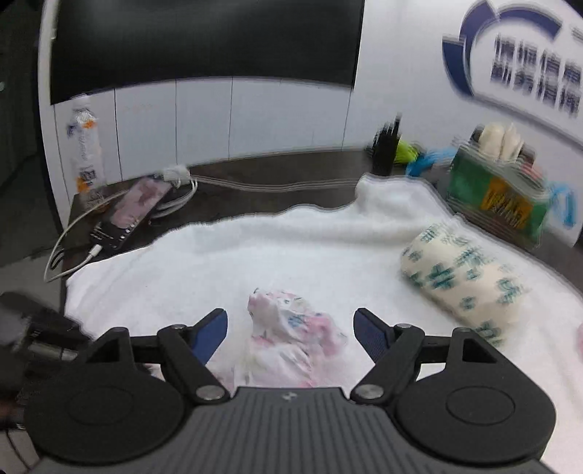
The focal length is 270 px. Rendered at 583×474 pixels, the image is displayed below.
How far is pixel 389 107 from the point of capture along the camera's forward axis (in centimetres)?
246.9

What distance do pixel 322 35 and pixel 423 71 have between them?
1104 millimetres

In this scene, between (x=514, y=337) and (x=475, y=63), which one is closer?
(x=514, y=337)

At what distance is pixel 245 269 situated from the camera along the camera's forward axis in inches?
12.28

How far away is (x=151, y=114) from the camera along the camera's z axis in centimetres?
137.6

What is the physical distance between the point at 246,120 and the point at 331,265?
178.5cm

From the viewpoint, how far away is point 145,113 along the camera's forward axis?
4.413 ft

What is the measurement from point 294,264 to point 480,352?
26.8 cm

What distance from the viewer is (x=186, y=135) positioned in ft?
5.222

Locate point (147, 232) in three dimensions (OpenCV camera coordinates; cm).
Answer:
(-21.0, -2.3, 36.0)

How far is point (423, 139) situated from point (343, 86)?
957 mm

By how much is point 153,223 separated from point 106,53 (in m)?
1.485

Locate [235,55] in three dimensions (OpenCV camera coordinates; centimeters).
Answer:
(-37.4, -129.2, 147.6)

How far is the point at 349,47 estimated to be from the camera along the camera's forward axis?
190.1 centimetres

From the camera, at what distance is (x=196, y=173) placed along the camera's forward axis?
54.9cm

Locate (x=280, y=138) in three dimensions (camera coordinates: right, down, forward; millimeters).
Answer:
(-83, -878, 2055)

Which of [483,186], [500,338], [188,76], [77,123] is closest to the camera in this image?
[500,338]

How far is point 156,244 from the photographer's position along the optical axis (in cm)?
31.6

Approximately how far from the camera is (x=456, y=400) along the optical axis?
4.6 cm

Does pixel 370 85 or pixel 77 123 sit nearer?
pixel 77 123

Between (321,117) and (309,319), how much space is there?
2.324m

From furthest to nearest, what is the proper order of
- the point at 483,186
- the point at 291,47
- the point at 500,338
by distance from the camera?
the point at 291,47, the point at 483,186, the point at 500,338

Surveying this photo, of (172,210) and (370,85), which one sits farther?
(370,85)
